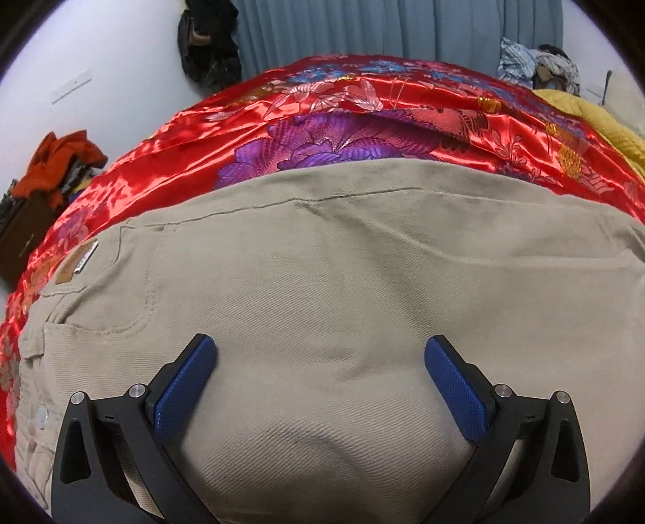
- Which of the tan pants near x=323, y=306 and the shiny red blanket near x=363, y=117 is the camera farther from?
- the shiny red blanket
